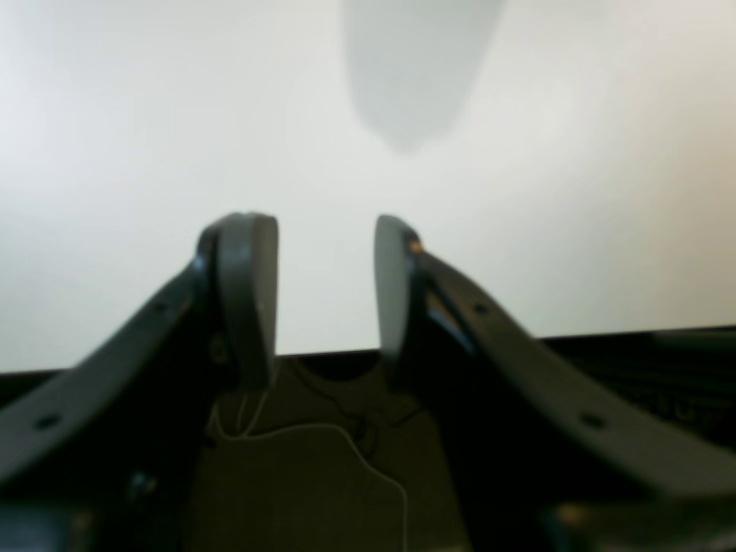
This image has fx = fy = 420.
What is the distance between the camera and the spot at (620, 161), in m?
0.26 m
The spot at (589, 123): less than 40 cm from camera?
yes
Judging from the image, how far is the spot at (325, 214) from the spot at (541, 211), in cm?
12 cm
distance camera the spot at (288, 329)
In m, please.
0.19 m
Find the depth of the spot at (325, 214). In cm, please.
20 cm
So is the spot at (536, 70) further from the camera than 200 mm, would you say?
yes
